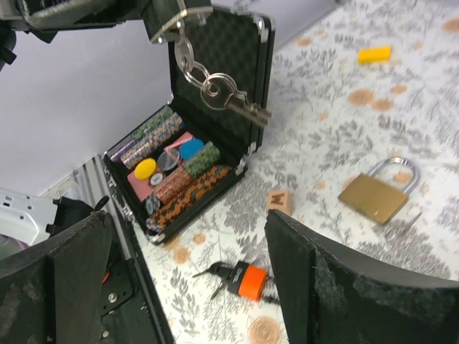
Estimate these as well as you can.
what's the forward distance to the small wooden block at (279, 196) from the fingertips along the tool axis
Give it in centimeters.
19.1 cm from the fingertips.
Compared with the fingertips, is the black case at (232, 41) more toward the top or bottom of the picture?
The black case at (232, 41) is nearer the top of the picture than the fingertips.
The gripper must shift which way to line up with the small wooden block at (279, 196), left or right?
The small wooden block at (279, 196)? right.
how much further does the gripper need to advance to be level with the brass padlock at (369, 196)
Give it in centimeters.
Around 16.5 cm to go.
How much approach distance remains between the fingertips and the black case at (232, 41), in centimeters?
The black case at (232, 41) is 38.5 cm ahead.
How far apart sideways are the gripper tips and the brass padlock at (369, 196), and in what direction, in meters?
Something like 0.238 m to the right.
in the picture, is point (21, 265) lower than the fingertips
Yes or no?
Yes.
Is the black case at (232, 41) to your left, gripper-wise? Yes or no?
No.
